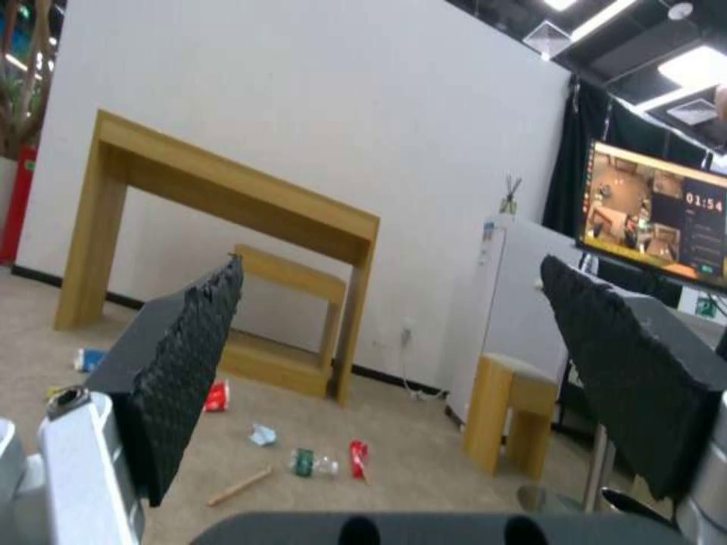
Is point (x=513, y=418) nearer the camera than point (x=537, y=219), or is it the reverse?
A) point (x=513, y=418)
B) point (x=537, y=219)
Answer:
A) point (x=513, y=418)
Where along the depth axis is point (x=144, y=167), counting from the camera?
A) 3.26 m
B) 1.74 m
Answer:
B) 1.74 m
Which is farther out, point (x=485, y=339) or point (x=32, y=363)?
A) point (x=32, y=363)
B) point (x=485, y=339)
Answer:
B) point (x=485, y=339)
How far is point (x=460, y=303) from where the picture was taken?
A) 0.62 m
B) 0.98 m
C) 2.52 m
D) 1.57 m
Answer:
C) 2.52 m
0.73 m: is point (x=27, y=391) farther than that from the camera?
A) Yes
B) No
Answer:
A) Yes
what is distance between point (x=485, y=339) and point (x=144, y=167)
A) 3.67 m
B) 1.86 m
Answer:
B) 1.86 m
